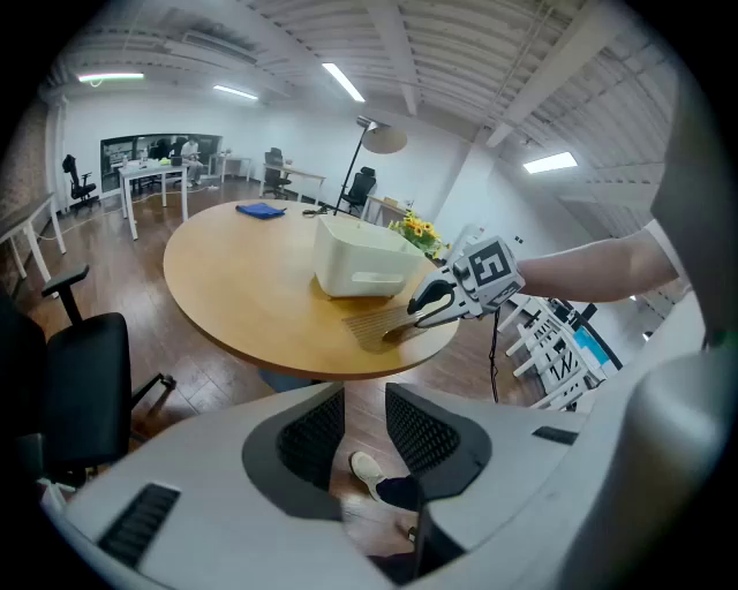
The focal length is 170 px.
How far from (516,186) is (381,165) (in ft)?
9.270

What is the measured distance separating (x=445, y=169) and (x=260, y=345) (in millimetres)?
4026

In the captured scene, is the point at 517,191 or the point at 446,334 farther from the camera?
the point at 517,191

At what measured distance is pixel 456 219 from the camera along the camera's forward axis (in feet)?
10.377

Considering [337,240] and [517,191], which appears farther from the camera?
[517,191]

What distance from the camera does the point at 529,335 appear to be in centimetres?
163.9

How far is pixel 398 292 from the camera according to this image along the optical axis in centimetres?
39.3

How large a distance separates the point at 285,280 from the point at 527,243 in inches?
181.66

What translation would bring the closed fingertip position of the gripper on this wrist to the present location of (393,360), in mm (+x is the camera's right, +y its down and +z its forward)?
(32, 59, 164)

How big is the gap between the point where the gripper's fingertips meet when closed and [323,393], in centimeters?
4.0

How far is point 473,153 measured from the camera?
250.1cm

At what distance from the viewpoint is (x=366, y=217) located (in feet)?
10.967

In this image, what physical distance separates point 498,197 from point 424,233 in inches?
146.22

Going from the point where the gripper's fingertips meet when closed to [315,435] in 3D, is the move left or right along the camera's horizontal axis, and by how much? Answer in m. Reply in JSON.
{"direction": "left", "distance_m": 0.036}

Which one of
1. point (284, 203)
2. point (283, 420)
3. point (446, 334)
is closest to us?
point (283, 420)

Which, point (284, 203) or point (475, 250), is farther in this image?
point (284, 203)

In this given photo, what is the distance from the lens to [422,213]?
337.6 centimetres

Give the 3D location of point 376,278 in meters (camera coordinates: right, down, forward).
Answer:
(0.013, -0.026, 0.327)

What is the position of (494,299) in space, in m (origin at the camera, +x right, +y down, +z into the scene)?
(0.181, 0.010, 0.222)

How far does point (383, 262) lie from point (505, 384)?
1.973m

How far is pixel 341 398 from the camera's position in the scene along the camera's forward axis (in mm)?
98

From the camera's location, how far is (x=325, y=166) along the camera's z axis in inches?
129.34

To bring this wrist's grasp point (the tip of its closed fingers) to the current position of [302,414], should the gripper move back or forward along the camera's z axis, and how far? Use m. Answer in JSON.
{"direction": "back", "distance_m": 0.043}

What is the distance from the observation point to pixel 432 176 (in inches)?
118.19

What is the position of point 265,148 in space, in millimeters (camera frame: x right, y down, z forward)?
(-2594, -3621, 3228)

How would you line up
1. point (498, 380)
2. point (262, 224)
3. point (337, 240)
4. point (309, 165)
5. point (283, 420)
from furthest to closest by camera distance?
point (309, 165)
point (498, 380)
point (262, 224)
point (337, 240)
point (283, 420)

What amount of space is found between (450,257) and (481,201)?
1.353 metres
